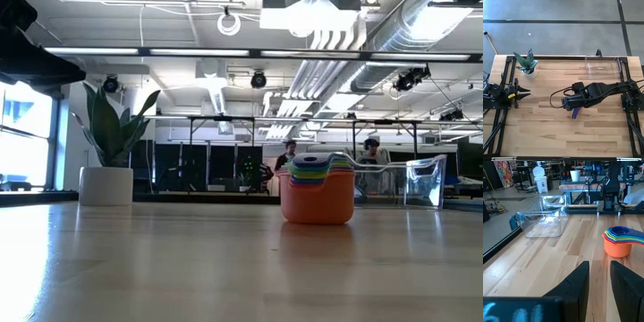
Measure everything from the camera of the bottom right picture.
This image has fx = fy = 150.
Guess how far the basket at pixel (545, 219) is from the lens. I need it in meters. Somewhere near 0.544 meters.
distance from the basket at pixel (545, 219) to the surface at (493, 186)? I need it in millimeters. Looks like 4608 millimeters.
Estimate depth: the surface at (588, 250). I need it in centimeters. About 45.9 centimeters.
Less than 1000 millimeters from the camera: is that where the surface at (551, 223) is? Yes
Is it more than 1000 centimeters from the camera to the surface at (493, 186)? No
